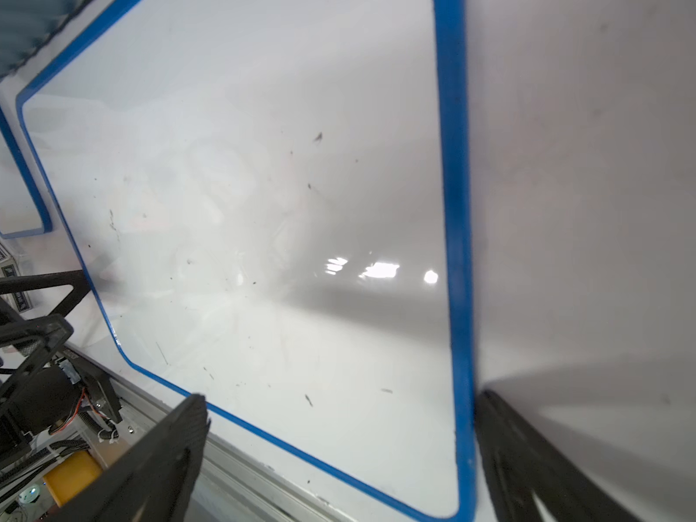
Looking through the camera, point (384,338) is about 10.9 cm away.
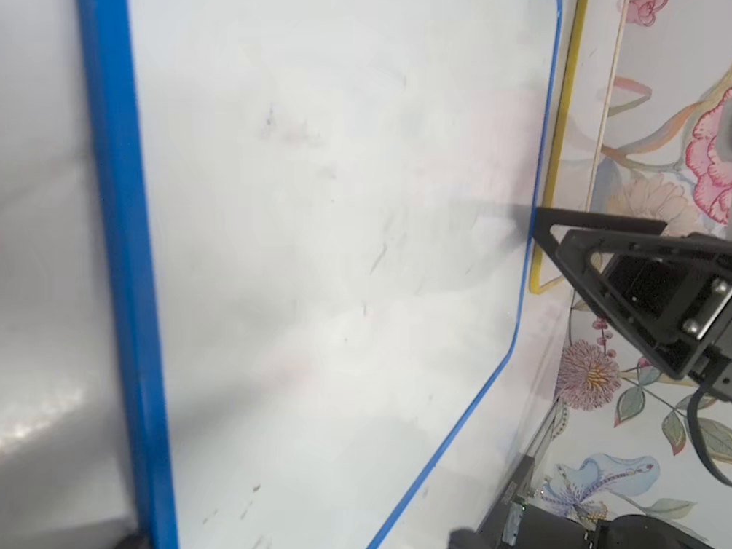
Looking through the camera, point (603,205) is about 70.8 cm away.
